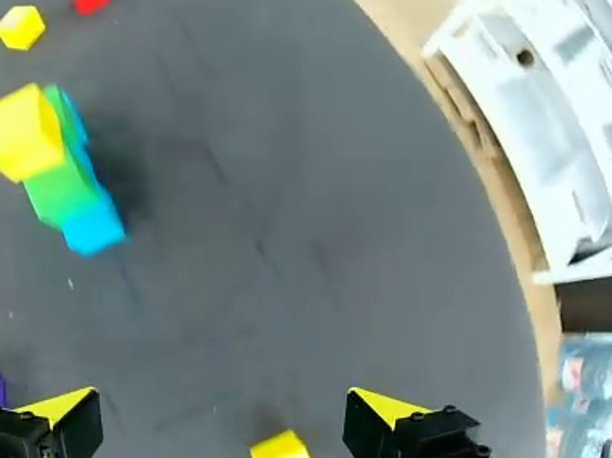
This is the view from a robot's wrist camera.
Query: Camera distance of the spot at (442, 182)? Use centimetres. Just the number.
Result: 26.5
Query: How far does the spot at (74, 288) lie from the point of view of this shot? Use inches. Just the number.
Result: 6.7
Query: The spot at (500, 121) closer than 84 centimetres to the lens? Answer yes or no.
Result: No.
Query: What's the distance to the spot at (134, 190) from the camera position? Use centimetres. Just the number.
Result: 19.6
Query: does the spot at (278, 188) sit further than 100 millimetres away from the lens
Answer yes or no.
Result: Yes.
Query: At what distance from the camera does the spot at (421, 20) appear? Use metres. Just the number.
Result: 1.410
